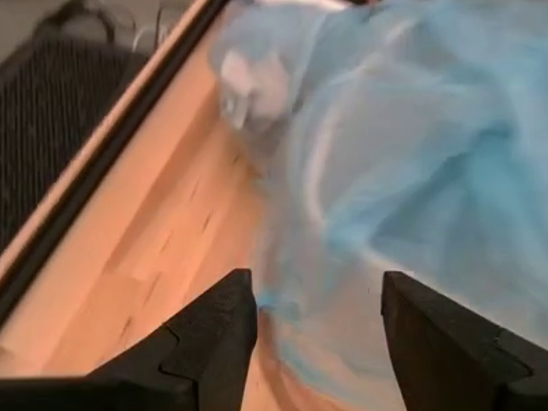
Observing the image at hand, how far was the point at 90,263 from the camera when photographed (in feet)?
1.500

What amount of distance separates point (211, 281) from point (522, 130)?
1.132 feet

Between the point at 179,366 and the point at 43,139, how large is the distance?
2.901 feet

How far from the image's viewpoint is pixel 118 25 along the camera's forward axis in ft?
6.171

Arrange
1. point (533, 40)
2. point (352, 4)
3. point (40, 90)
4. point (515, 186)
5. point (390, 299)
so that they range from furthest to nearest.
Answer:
point (40, 90), point (352, 4), point (533, 40), point (515, 186), point (390, 299)

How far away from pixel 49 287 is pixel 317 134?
1.160 ft

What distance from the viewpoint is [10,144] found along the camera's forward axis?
817 mm

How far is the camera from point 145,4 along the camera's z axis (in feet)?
6.488

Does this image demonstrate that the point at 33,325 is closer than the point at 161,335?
No

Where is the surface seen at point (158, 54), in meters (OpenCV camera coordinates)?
(-0.160, -0.209, 0.629)

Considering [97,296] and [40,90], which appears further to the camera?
[40,90]

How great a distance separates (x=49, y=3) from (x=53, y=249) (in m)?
1.839

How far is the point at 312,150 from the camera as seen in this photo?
19.9 cm

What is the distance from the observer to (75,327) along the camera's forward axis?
16.59 inches

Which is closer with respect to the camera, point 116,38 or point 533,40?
point 533,40

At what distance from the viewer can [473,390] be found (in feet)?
0.214

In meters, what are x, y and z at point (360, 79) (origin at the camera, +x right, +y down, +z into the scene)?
(0.042, -0.060, 0.216)

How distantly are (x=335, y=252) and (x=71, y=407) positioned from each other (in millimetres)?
151

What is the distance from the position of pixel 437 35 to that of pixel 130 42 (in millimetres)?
1817

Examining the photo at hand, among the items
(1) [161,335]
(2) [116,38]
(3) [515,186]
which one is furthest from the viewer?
(2) [116,38]

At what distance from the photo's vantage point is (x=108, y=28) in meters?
1.867

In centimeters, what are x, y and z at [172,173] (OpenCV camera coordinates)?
(-11.8, -3.7, 52.8)

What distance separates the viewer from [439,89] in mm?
201
